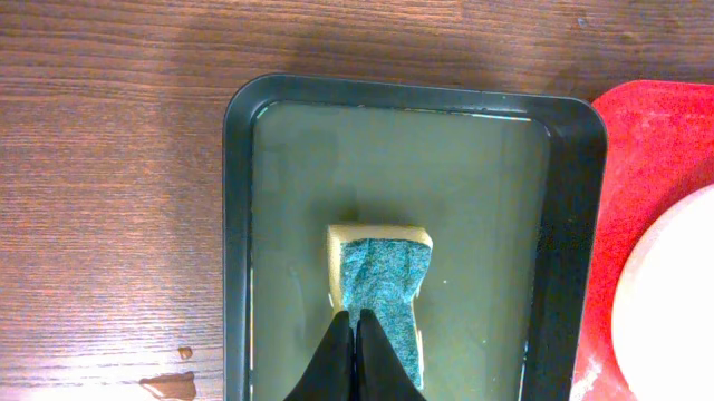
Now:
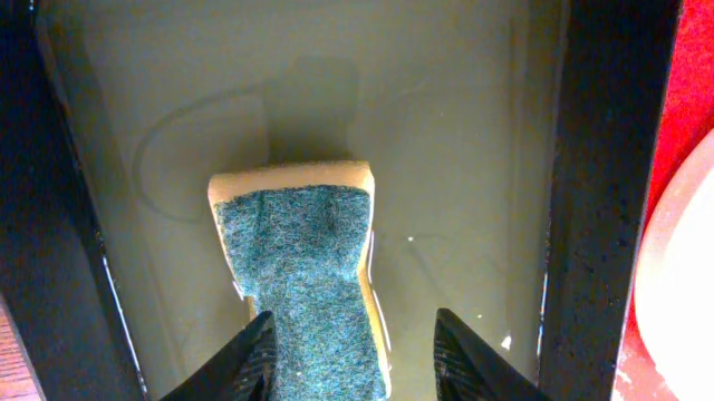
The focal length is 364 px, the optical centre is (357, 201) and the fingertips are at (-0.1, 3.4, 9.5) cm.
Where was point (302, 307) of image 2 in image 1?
[382, 314]
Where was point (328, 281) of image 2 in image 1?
[396, 300]
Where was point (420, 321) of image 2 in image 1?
[441, 341]
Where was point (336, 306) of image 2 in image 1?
[398, 318]
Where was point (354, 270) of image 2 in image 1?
[411, 296]
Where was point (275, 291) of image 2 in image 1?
[364, 302]
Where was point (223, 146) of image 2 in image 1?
[338, 207]
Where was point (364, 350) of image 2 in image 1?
[411, 351]
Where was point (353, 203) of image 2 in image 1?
[422, 252]
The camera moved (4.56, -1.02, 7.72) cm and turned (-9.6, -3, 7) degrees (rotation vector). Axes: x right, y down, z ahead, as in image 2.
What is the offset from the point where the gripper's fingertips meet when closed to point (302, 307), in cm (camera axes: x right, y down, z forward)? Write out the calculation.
In image 1: (382, 314)
Lens distortion: small
With the camera's turn undone = (382, 314) rotated by (9.6, 3, -7) degrees = (410, 246)
Disparity in x = 410 - 302 = 108 px
Pixels from centre = 410 - 357 = 53 px
Depth = (focal length * move right - pixels from centre * move ahead) / disparity = (364 * 4.56 - 53 * 7.72) / 108 = (1659.84 - 409.16) / 108 = 1250.68 / 108 = 11.6 cm
Right of the camera = (x - centre x) * depth / focal length = (302 - 357) * 11.6 / 364 = -1.8 cm
Down from the camera = (y - centre y) * depth / focal length = (307 - 201) * 11.6 / 364 = 3.4 cm
From the fingertips = (right, down, depth) - fingertips = (-1.8, 3.4, 11.6) - (-0.1, 3.4, 9.5) = (-1.7, 0.0, 2.1) cm
Between the fingers? no
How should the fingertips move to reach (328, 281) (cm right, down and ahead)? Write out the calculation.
In image 1: (396, 300)
Lens distortion: small
With the camera's turn undone = (396, 300) rotated by (9.6, 3, -7) degrees = (422, 231)
Disparity in x = 422 - 328 = 94 px
Pixels from centre = 422 - 357 = 65 px
Depth = (focal length * move right - pixels from centre * move ahead) / disparity = (364 * 4.56 - 65 * 7.72) / 94 = (1659.84 - 501.8) / 94 = 1158.04 / 94 = 12.3 cm
Right of the camera = (x - centre x) * depth / focal length = (328 - 357) * 12.3 / 364 = -1.0 cm
Down from the camera = (y - centre y) * depth / focal length = (281 - 201) * 12.3 / 364 = 2.7 cm
From the fingertips = (right, down, depth) - fingertips = (-1.0, 2.7, 12.3) - (-0.1, 3.4, 9.5) = (-0.9, -0.7, 2.8) cm
Between the fingers? no
